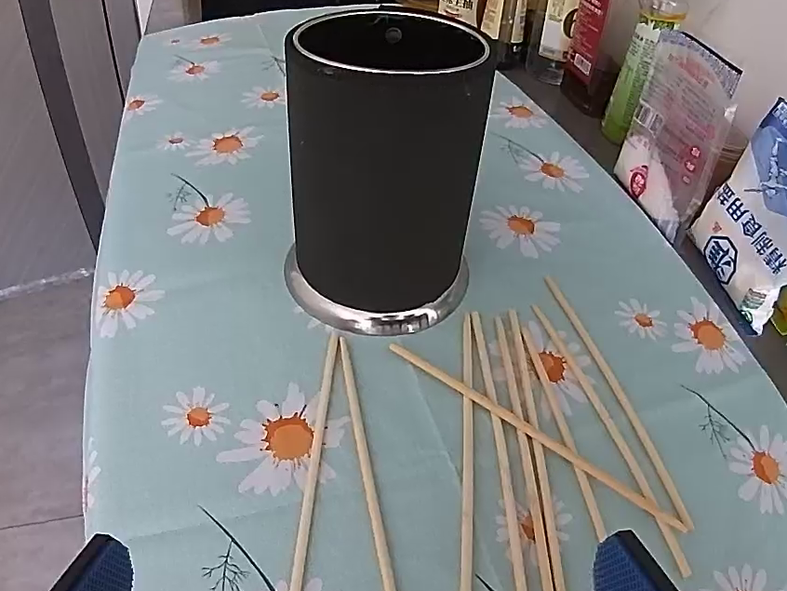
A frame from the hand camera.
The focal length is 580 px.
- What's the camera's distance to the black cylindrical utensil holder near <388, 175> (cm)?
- 26 cm
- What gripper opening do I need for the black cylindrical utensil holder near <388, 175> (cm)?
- 10 cm
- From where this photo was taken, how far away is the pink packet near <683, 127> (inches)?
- 14 in
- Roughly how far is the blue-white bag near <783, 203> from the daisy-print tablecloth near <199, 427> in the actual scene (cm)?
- 42 cm
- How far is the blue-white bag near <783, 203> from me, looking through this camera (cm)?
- 32 cm
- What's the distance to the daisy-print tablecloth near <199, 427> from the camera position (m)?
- 0.30 m
